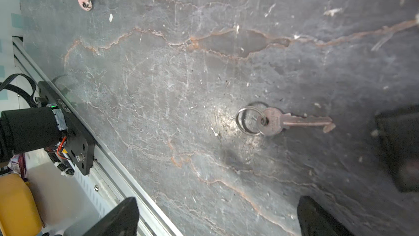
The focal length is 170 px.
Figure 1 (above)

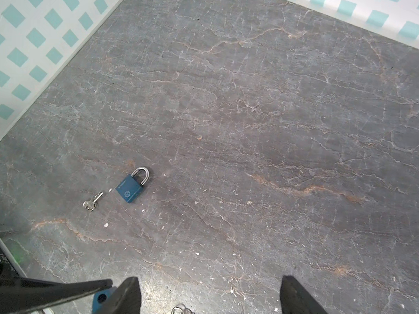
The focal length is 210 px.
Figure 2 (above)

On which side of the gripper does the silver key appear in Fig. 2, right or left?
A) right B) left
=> B
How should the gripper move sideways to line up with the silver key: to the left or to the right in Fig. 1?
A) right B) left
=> A
